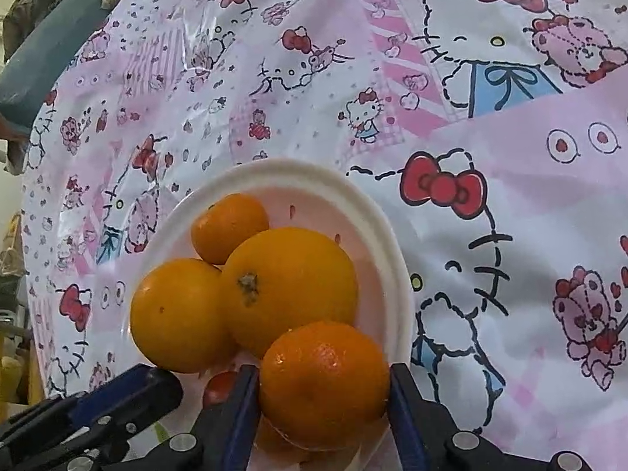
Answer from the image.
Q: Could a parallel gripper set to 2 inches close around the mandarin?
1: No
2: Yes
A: 2: Yes
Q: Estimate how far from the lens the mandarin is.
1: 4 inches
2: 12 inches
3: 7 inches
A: 1: 4 inches
